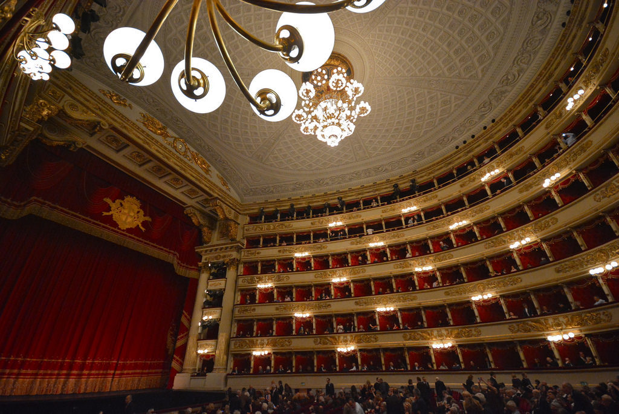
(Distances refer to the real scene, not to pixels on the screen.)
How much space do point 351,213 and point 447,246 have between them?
4794mm

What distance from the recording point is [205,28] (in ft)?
33.2

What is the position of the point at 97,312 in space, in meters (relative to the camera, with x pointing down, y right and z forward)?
(3.82, -7.72, 10.65)

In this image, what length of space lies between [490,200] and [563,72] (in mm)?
4736

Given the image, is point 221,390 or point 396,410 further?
point 221,390

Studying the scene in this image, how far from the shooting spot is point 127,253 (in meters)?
12.3

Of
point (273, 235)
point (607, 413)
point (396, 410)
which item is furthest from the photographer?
point (273, 235)

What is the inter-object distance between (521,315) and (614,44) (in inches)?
321

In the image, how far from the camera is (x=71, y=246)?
1058 cm

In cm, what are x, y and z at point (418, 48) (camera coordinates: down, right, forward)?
(-582, 400, 1077)

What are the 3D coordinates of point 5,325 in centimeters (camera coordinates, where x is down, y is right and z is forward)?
(339, -874, 839)

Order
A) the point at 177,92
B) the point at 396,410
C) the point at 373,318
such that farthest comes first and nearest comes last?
the point at 373,318 → the point at 396,410 → the point at 177,92

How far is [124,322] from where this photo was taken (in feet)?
37.3

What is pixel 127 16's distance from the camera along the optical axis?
30.5ft

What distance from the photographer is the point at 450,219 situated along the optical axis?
12.5m

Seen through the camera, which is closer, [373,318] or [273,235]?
[373,318]

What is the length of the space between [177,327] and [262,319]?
3.92 m

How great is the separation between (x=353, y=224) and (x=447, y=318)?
5.99 meters

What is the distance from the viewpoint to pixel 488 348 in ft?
32.5

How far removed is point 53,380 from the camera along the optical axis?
29.6 ft

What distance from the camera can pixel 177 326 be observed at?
536 inches

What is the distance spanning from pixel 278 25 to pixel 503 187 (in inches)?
466

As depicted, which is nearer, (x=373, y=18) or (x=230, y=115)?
(x=373, y=18)
